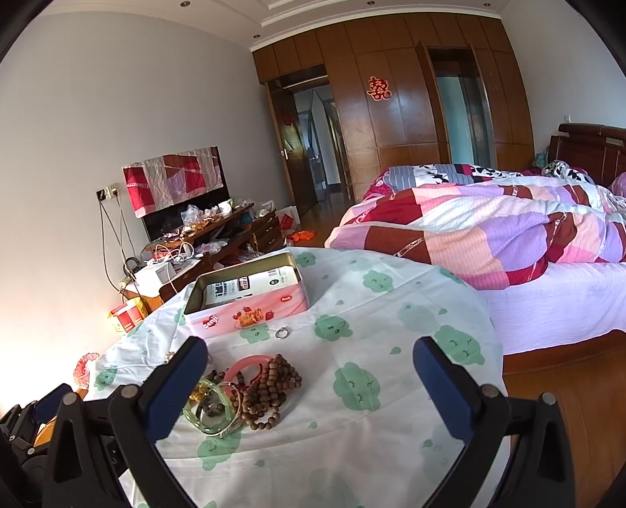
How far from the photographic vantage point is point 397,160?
9.209ft

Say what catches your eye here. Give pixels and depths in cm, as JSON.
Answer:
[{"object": "bed", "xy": [498, 234], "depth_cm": 51.0}]

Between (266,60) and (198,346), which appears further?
(266,60)

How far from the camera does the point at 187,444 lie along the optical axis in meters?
0.17

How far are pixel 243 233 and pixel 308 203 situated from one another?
2119 mm

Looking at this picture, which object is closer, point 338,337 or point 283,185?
point 338,337

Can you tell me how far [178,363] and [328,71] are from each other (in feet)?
11.39

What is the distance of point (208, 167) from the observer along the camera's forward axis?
6.010 ft

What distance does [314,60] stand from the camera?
99.63 inches

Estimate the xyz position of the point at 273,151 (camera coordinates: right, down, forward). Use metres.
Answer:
(-0.519, -1.366, 3.062)

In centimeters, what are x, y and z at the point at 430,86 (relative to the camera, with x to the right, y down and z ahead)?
(137.9, -199.0, 218.6)

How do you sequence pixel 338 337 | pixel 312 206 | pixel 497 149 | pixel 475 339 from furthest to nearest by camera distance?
pixel 312 206 → pixel 497 149 → pixel 338 337 → pixel 475 339

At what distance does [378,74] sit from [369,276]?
10.131 feet

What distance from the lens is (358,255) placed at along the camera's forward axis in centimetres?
48.7

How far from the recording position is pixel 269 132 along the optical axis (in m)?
3.00

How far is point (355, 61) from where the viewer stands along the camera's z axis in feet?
7.84

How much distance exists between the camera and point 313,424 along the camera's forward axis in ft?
0.61

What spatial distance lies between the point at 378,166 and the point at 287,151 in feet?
4.19
